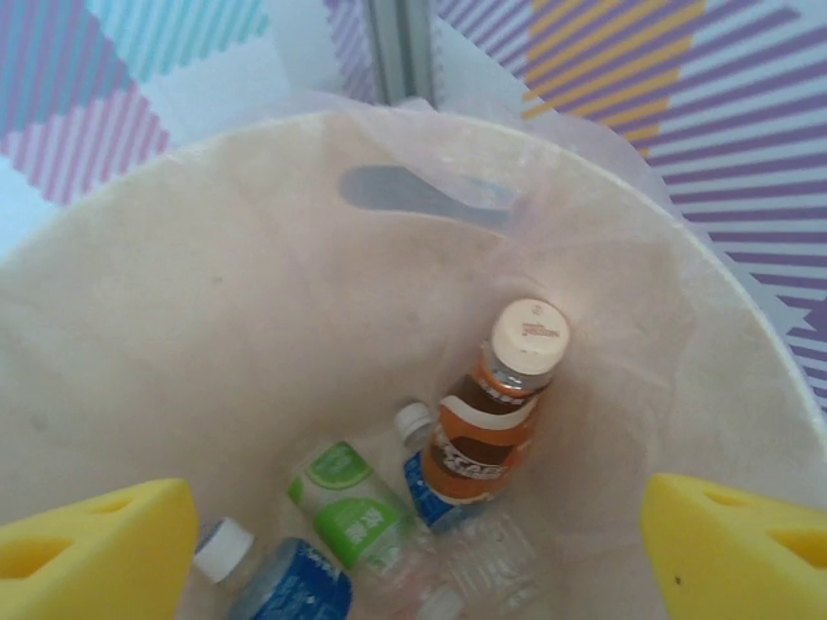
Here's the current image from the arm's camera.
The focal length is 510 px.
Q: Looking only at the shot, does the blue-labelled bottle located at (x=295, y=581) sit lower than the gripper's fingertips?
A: Yes.
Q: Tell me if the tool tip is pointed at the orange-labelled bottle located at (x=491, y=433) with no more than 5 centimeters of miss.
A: no
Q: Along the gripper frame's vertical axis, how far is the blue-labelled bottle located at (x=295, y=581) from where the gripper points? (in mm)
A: The up/down offset of the blue-labelled bottle located at (x=295, y=581) from the tool axis, in the gripper's own frame, is 188 millimeters down.
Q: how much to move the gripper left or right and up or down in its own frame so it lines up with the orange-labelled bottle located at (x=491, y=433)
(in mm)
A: Go 41 millimeters to the right and 98 millimeters down.
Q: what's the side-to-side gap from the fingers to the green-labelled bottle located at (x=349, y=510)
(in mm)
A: That's 42 millimeters to the left.
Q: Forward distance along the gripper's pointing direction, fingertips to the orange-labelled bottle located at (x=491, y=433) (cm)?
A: Approximately 13.8 centimeters.
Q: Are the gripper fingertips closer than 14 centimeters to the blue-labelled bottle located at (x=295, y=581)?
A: no
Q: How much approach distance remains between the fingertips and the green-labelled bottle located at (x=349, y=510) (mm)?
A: Approximately 180 millimeters.
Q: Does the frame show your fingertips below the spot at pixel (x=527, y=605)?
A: No.
